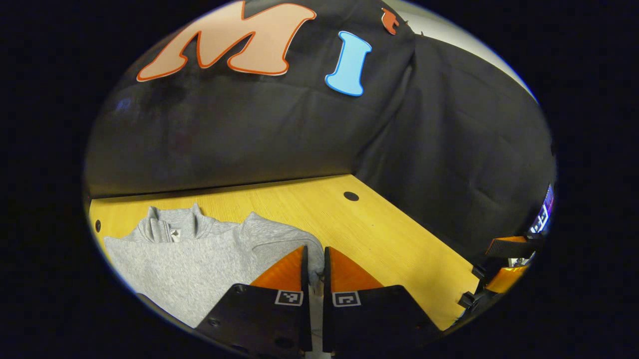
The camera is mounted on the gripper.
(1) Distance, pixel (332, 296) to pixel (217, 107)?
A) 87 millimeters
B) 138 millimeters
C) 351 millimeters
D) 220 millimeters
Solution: C
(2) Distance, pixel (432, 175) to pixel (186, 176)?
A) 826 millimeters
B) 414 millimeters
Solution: A
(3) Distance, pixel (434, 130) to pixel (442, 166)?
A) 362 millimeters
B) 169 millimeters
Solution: B
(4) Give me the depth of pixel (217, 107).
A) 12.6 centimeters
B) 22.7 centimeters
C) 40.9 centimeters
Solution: B
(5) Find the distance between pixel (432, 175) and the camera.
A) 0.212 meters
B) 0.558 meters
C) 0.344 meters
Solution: B
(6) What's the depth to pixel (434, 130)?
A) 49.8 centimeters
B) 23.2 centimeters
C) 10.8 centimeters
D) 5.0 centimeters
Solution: A
